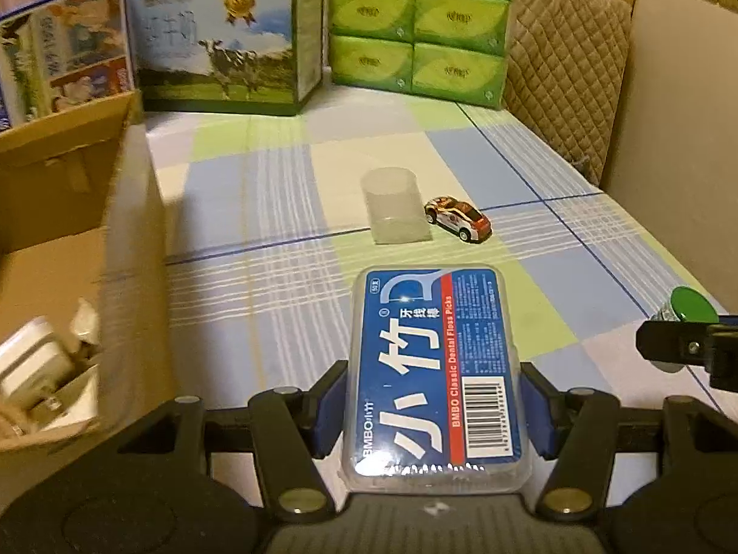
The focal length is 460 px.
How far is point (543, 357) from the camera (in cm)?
31.2
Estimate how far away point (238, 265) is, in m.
0.353
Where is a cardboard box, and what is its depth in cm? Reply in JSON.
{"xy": [60, 199], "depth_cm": 32.2}
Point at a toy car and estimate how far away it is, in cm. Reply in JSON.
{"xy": [445, 210], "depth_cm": 41.0}
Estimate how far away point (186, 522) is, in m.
0.049
